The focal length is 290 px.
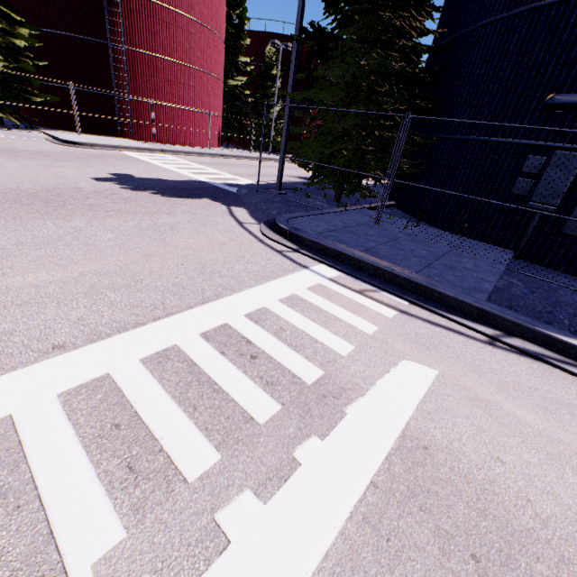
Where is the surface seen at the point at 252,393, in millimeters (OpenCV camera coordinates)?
(-349, 1030, 2830)

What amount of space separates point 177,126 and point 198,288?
26280 mm

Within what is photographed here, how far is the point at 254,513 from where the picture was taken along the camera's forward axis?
1.95m

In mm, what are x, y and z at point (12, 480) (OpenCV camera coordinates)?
(-1829, 1268, 1909)

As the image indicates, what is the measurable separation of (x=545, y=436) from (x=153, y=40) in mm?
30048

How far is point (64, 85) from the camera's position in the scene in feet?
69.1

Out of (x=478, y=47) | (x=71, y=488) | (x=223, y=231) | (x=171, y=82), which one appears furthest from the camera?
(x=171, y=82)

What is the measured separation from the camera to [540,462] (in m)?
2.62

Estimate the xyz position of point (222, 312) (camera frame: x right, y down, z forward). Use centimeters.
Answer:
(-91, 33, 398)

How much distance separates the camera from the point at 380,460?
2.41 metres

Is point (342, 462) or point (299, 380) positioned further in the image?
point (299, 380)

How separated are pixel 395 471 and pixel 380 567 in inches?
26.8

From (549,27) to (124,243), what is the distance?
37.5 feet

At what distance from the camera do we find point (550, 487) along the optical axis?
2424 mm

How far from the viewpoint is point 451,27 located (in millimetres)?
10406

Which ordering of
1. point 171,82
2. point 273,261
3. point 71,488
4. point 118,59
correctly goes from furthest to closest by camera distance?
point 171,82
point 118,59
point 273,261
point 71,488

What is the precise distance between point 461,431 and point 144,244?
18.9ft

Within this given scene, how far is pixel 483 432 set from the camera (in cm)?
283

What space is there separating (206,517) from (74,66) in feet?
96.6

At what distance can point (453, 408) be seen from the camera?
3043mm

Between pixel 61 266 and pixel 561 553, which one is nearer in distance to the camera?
pixel 561 553

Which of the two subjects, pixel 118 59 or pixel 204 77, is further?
pixel 204 77

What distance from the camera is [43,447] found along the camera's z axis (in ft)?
6.93
